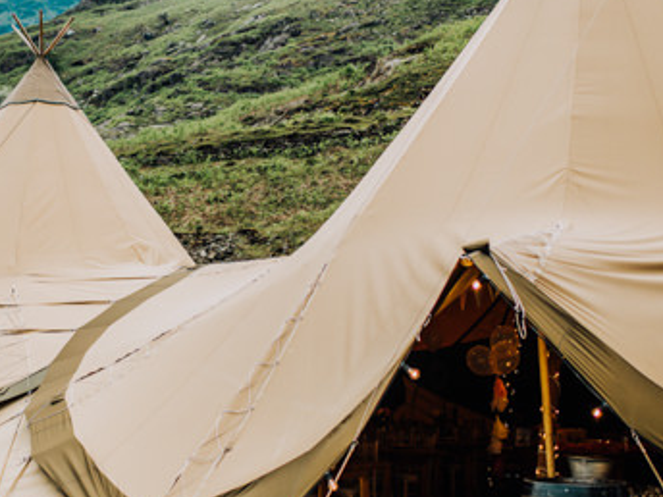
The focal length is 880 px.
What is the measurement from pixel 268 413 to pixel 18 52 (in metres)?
76.1

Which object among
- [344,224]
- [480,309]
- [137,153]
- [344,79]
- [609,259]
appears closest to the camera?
[609,259]

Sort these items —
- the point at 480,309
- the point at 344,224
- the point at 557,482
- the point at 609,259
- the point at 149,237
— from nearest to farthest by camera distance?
the point at 557,482 → the point at 609,259 → the point at 344,224 → the point at 480,309 → the point at 149,237

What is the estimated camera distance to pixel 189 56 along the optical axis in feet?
198

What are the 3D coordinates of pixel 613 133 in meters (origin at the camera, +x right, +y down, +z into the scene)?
(2.01, -0.84, 6.76)

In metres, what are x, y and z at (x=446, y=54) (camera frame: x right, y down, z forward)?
(4.84, -8.35, 38.97)

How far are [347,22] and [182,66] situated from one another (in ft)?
37.3

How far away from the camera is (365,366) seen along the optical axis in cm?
595

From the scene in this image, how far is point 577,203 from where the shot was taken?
641cm

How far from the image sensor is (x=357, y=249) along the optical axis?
6.65 metres

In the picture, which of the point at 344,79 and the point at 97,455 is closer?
the point at 97,455

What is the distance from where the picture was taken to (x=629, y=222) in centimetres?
630

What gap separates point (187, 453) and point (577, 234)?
3119mm

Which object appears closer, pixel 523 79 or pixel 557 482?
pixel 557 482

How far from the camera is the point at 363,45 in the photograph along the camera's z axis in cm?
5289

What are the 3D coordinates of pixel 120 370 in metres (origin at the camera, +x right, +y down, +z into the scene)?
(-2.00, 1.17, 8.25)

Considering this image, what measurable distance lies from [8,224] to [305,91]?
3329 centimetres

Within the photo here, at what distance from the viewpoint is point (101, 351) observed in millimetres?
9052

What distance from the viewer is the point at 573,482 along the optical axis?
4.82 metres

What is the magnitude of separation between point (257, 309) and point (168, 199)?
20390 millimetres

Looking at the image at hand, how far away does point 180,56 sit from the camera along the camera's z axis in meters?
61.2

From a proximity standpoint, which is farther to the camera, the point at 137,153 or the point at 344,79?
the point at 344,79

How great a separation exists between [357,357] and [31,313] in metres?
5.94
